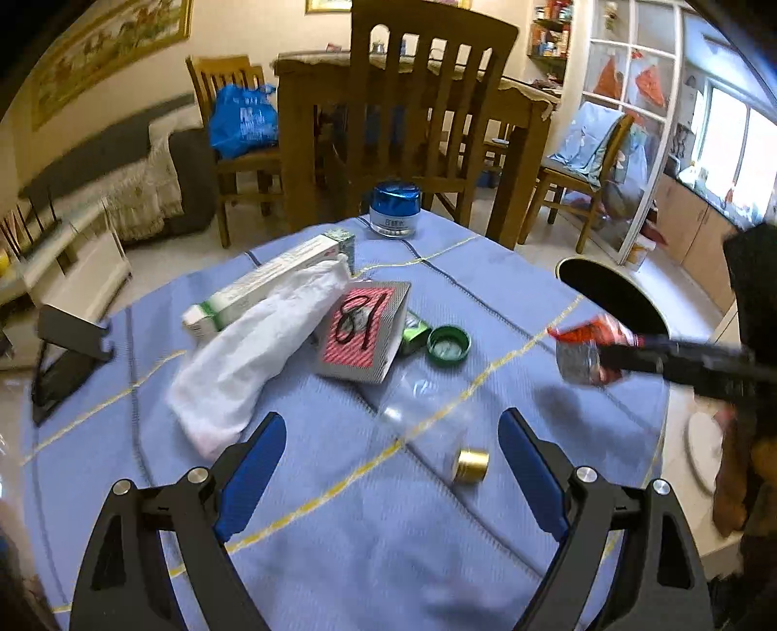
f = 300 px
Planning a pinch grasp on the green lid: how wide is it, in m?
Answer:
Approx. 0.035 metres.
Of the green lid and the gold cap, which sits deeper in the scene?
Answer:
The green lid.
